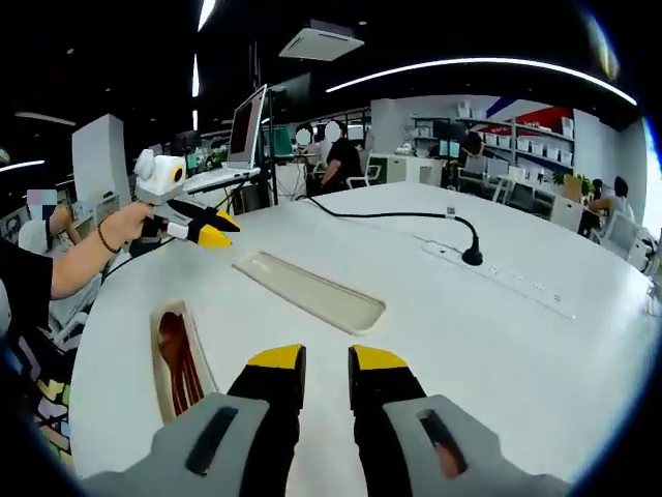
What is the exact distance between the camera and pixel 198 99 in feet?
11.530

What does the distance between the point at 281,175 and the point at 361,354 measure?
195.4 cm

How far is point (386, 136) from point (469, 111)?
2.283m

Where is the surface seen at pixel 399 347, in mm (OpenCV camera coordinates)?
(65, 91, 176)

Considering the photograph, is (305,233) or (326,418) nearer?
(326,418)

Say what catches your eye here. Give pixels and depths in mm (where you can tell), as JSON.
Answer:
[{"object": "lid", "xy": [310, 292], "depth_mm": 257}, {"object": "case", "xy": [166, 358], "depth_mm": 150}, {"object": "black power plug", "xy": [471, 252], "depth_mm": 288}, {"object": "flush socket strip", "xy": [522, 281]}, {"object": "utensils", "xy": [181, 375], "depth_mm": 139}]

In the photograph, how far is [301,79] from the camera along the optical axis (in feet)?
4.582

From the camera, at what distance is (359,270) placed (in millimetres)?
297

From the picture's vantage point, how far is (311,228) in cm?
44.9

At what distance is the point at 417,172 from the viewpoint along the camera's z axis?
3.040 metres

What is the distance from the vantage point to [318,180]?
2.243m

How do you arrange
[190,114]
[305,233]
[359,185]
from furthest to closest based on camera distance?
[190,114] > [359,185] > [305,233]

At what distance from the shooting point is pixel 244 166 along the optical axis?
1.794 feet

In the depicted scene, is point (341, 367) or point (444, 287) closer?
point (341, 367)

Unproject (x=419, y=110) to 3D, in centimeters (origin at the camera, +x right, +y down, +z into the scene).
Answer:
(217.1, -327.4, 414.4)

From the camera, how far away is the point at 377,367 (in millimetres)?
80

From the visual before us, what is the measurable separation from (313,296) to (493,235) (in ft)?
1.366

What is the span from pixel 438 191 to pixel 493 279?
0.640 metres
